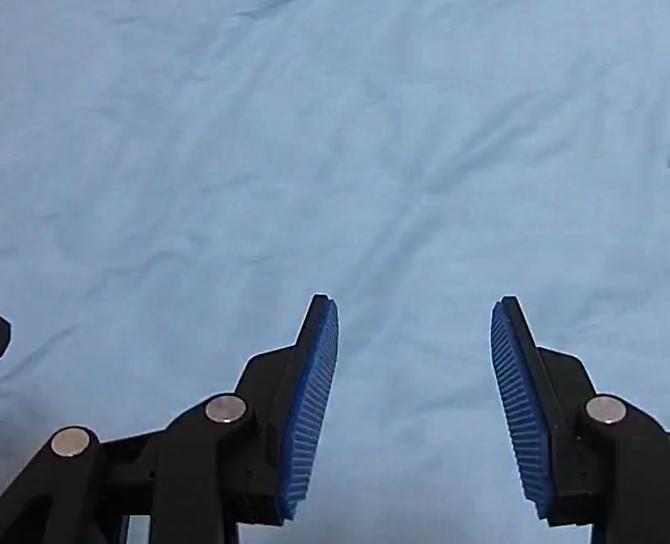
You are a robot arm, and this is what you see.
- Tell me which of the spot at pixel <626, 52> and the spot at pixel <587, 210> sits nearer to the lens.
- The spot at pixel <587, 210>
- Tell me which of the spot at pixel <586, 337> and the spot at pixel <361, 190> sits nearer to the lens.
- The spot at pixel <586, 337>
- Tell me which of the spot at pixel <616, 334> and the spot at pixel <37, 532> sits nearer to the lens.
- The spot at pixel <37, 532>
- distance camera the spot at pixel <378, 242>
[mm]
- 352 millimetres
